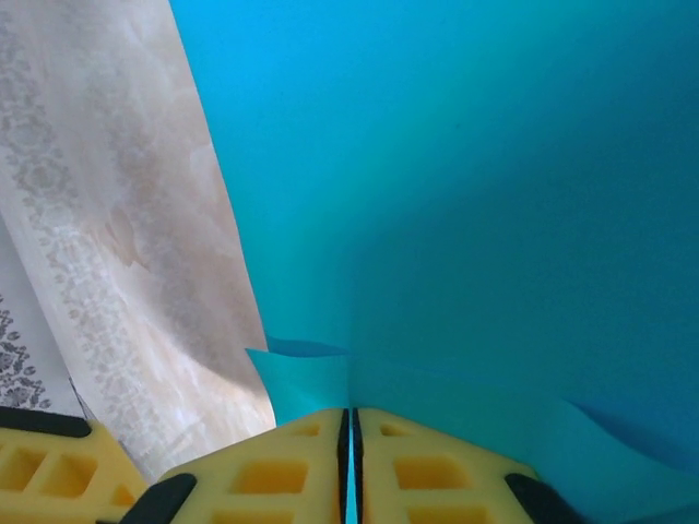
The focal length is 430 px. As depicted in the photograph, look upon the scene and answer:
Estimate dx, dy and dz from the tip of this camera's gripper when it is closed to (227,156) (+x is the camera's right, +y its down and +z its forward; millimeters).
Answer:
(-28, -60, 3)

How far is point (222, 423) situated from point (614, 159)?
16.5 centimetres

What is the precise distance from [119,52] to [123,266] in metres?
0.11

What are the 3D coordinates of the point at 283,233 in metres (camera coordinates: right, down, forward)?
(-0.014, -0.007, 0.091)

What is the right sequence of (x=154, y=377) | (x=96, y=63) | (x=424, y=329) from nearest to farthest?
(x=424, y=329), (x=96, y=63), (x=154, y=377)

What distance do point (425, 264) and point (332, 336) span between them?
1.29 inches

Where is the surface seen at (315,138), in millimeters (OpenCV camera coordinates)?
(-6, -22, 73)

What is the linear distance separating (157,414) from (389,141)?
257 mm

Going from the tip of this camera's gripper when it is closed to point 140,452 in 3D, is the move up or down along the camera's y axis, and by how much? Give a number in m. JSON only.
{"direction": "down", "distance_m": 0.127}

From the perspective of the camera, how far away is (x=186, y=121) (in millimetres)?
106

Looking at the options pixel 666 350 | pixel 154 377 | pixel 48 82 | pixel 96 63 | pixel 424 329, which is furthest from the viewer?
pixel 154 377

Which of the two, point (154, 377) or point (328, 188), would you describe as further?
point (154, 377)

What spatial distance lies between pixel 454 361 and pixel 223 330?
8.7cm

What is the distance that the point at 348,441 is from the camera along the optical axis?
0.09 m

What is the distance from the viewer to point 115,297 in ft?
0.77

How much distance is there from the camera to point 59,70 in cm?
16.6

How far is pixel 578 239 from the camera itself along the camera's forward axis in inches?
1.90

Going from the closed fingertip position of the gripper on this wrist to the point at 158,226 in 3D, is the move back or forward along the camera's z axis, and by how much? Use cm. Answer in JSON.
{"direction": "forward", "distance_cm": 5.1}

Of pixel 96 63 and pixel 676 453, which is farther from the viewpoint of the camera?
pixel 96 63

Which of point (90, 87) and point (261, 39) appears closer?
point (261, 39)

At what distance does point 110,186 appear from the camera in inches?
6.64

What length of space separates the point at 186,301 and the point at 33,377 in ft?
2.14

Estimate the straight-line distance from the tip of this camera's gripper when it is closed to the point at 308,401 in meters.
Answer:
0.02

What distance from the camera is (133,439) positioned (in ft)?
1.23

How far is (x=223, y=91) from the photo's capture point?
0.09m

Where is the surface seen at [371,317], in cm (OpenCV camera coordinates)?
(0.4, 0.9, 8.0)

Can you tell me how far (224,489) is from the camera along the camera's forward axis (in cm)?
6.0
